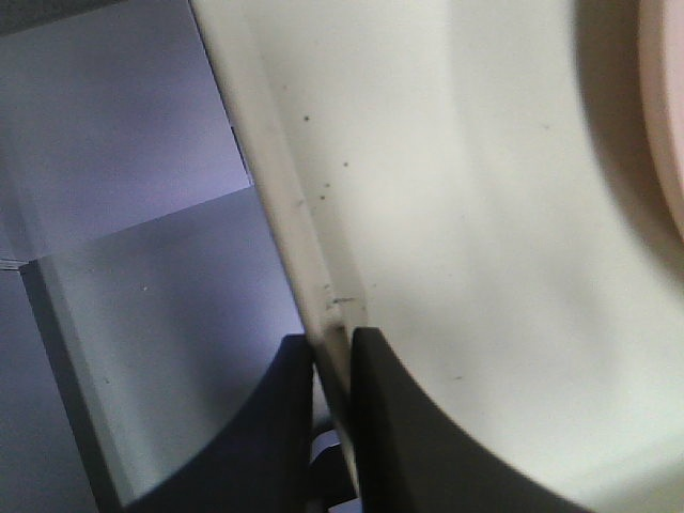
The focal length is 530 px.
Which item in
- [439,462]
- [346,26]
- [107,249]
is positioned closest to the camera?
[439,462]

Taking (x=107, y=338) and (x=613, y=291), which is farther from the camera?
(x=107, y=338)

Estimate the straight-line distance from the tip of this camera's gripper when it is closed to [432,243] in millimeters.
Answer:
39

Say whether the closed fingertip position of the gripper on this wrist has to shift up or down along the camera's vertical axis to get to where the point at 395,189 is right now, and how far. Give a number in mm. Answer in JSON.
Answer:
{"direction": "up", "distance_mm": 41}

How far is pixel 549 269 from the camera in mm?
137

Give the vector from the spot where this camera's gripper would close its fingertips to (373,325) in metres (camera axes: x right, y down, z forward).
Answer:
(0.010, -0.006, 0.013)

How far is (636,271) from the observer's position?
140 mm

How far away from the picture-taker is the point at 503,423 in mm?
141

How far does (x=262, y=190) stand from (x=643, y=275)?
102 mm

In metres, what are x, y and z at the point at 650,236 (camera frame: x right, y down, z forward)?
(0.084, 0.001, 0.140)

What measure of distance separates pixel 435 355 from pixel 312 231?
4.5 cm

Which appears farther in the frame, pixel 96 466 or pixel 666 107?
pixel 96 466

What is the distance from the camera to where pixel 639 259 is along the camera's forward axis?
13.9cm

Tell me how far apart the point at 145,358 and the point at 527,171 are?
38.16 inches

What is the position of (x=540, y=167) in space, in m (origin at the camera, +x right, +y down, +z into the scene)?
(0.053, -0.016, 0.134)

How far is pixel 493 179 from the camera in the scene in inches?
5.24

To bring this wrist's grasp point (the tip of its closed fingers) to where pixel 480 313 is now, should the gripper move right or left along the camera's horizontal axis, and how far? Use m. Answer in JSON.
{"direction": "right", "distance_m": 0.038}

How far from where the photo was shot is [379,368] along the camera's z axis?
96 mm

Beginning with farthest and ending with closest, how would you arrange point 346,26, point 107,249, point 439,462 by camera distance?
point 107,249, point 346,26, point 439,462

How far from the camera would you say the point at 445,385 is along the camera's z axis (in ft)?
0.450

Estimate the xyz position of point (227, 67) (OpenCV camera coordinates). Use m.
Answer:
(-0.025, -0.040, 0.128)

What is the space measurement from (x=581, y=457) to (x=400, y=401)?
0.290 ft

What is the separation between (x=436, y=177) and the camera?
0.131 m

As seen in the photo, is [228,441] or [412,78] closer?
[228,441]

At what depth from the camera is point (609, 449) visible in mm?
145

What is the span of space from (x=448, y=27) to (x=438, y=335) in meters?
0.076

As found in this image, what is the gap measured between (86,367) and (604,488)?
3.243 ft
